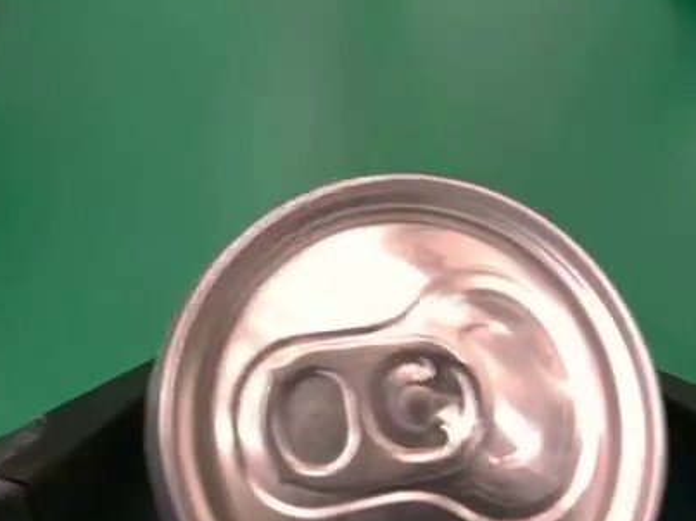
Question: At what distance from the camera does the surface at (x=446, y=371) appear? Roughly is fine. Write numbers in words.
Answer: seven centimetres

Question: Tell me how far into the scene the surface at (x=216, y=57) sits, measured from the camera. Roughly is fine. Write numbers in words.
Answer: twenty-one centimetres

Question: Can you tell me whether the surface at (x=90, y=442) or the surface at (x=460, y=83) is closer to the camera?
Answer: the surface at (x=90, y=442)

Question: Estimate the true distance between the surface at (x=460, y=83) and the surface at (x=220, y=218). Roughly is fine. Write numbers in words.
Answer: ten centimetres

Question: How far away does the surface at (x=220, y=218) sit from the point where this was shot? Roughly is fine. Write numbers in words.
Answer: nineteen centimetres

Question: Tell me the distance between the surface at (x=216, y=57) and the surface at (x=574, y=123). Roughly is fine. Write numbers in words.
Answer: fourteen centimetres

